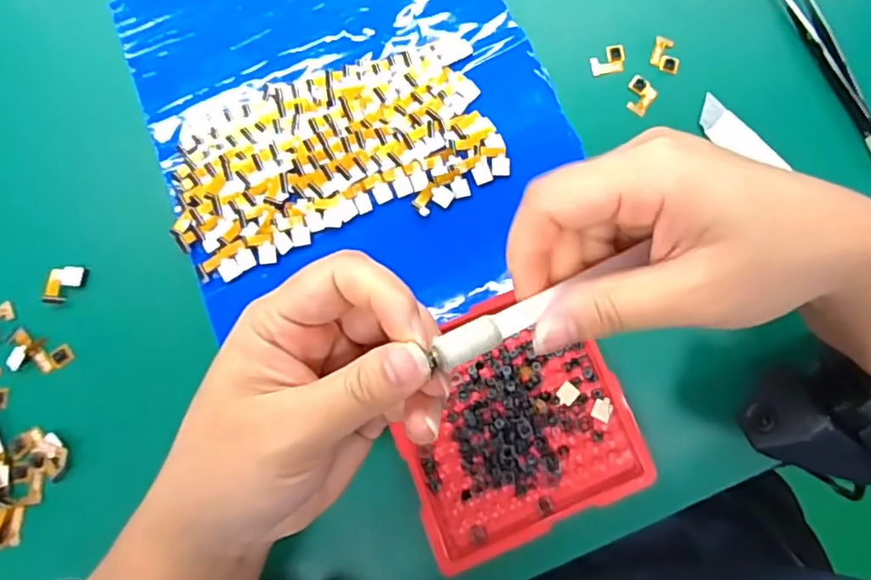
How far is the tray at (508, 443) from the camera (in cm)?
27.0
